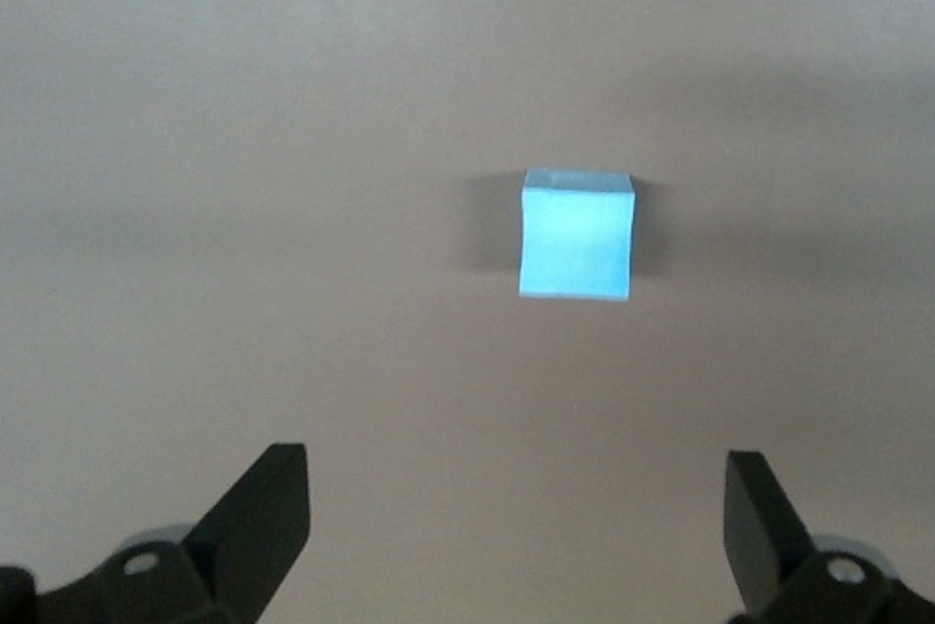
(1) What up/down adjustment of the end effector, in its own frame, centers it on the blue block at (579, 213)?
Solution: Up: 0.048 meters
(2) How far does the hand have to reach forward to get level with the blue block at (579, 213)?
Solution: Approx. 0.216 meters
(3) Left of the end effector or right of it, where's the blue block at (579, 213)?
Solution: Right
